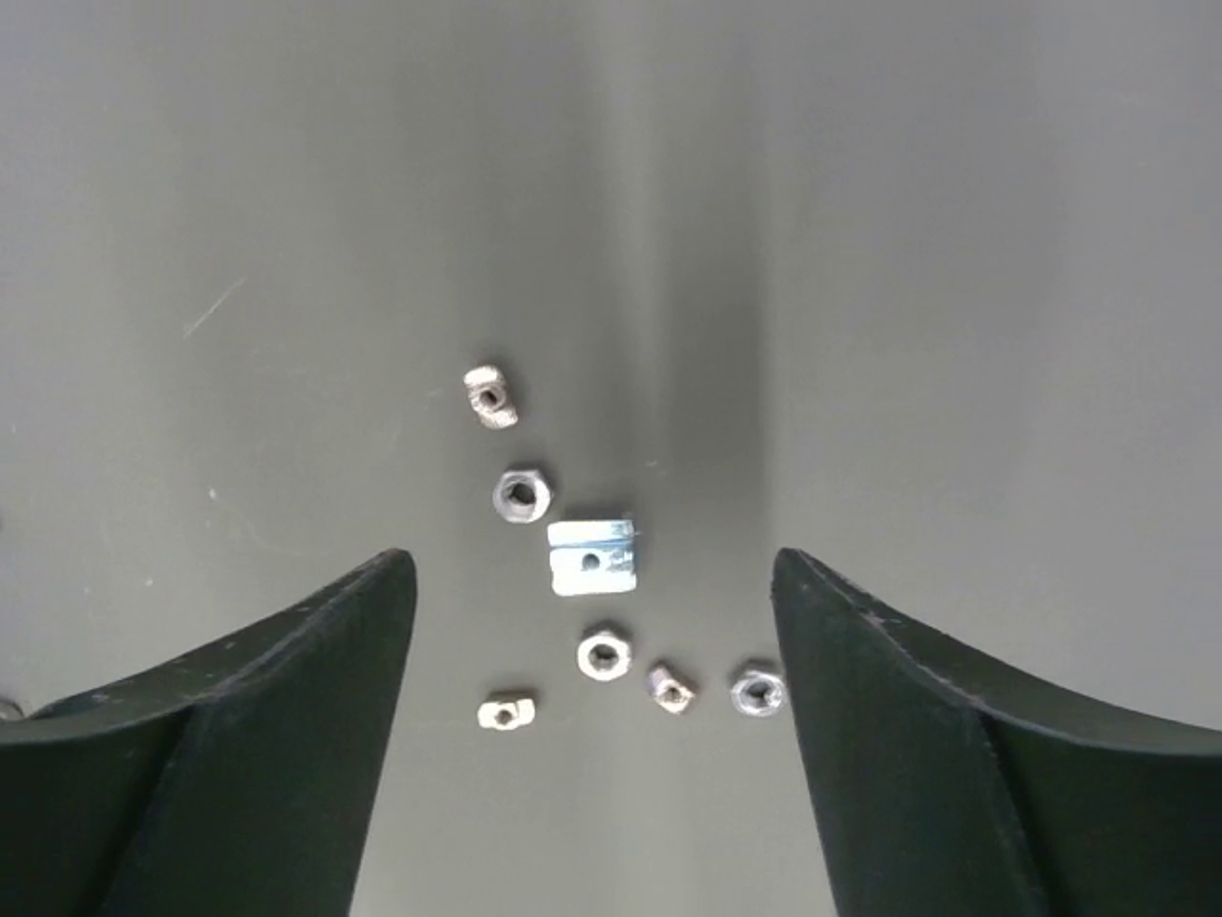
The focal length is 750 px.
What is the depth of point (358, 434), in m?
0.19
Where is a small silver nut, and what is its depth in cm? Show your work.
Position in the image: (524, 491)
Edge pixels: (493, 495), (550, 495)
Size in pixels = 550 − 493 = 57 px
Physical size ≈ 1.5 cm
Depth = focal length × physical size / size in pixels = 750 × 1.5 / 57 = 19.7 cm
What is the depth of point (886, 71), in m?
0.16
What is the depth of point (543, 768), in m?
0.21
